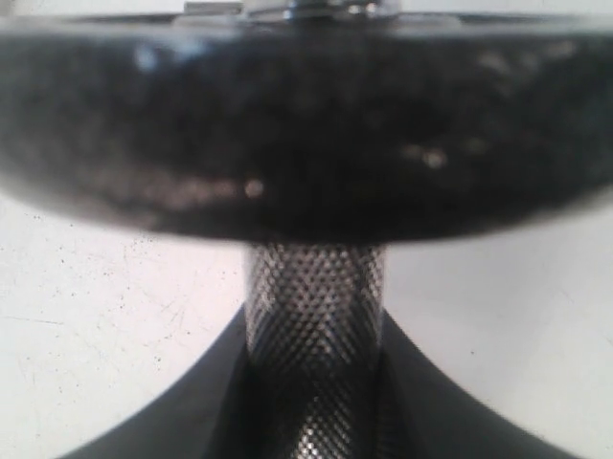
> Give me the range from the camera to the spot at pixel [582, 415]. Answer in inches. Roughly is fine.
6 in
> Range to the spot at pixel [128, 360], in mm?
177 mm
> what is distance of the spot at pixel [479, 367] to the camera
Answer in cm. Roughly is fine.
16 cm
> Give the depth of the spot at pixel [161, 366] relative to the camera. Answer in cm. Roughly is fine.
17 cm
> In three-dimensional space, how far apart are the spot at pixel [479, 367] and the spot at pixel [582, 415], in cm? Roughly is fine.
3 cm
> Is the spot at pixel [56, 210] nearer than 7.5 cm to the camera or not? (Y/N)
N
